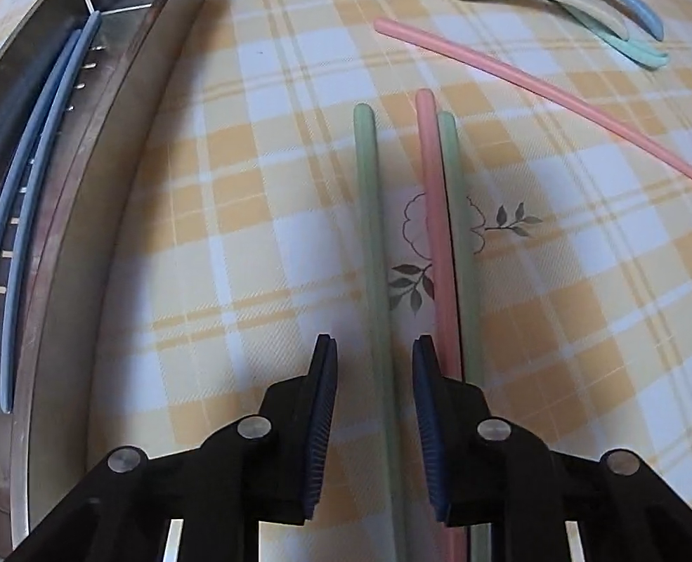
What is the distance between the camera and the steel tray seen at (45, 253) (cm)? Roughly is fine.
10 cm

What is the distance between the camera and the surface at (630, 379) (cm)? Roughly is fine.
13 cm

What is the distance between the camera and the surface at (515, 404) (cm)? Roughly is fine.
13 cm

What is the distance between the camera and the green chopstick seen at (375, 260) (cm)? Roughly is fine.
15 cm

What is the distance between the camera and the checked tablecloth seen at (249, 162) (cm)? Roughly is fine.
16 cm

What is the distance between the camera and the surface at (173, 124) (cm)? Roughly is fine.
17 cm

